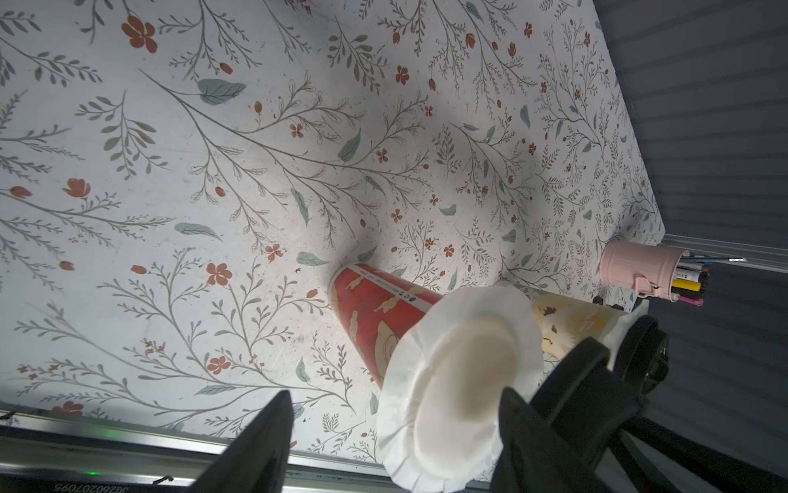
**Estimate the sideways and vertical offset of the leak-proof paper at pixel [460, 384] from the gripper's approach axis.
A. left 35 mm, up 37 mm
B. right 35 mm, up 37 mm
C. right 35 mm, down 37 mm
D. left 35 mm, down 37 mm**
C

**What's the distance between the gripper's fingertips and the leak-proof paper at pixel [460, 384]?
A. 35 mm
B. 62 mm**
B

